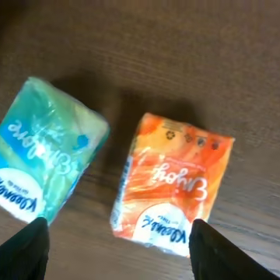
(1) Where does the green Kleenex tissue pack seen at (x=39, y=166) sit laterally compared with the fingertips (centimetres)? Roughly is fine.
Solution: 4 cm left
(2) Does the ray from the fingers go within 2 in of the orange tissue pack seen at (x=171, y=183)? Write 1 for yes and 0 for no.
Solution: 1
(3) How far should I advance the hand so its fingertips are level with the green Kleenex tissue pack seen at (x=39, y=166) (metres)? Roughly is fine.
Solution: 0.05 m
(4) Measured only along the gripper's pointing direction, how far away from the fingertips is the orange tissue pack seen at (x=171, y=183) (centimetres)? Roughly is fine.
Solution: 5 cm
